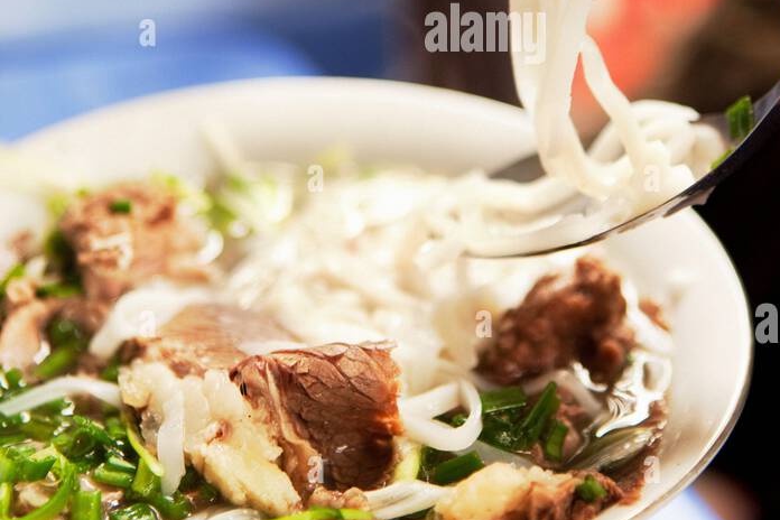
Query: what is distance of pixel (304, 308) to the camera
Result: 44.3 cm
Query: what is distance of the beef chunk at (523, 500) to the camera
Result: 37.0 cm
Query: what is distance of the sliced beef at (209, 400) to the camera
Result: 38.6 cm
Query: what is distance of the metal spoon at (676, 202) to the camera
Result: 38.6 cm
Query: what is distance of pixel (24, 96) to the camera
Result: 60.5 cm
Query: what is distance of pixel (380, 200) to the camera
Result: 47.8 cm
